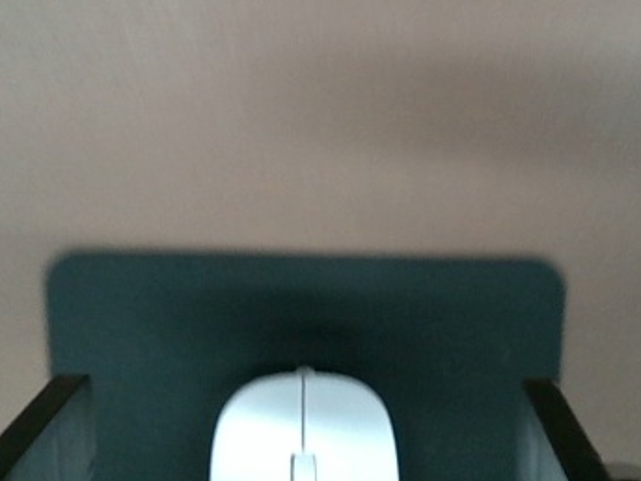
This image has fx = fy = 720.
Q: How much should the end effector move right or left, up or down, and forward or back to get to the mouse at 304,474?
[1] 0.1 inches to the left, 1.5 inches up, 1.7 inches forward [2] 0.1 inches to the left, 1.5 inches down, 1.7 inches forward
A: 2
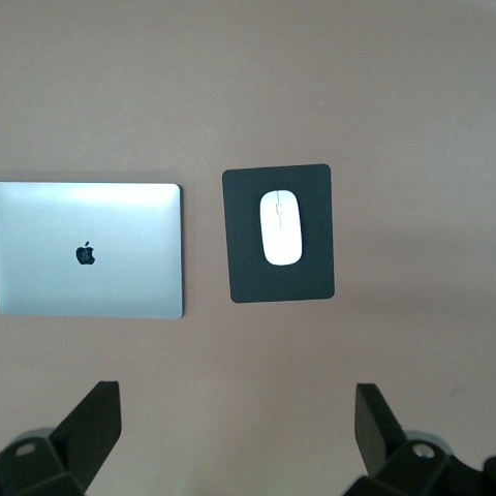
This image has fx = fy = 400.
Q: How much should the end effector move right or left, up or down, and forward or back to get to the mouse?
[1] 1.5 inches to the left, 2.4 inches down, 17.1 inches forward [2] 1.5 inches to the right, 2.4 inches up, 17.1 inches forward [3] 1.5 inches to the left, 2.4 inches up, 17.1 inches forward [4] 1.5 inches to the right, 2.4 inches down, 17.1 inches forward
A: 2
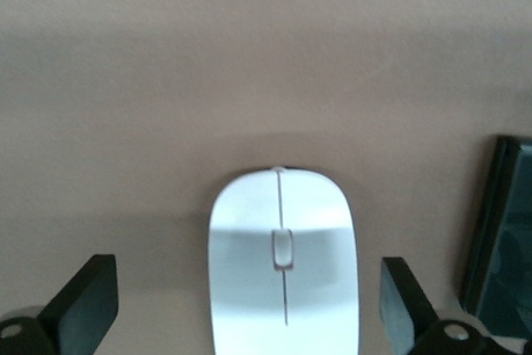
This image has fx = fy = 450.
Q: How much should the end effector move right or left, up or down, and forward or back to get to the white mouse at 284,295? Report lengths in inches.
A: 0.5 inches to the right, 0.2 inches down, 0.1 inches forward
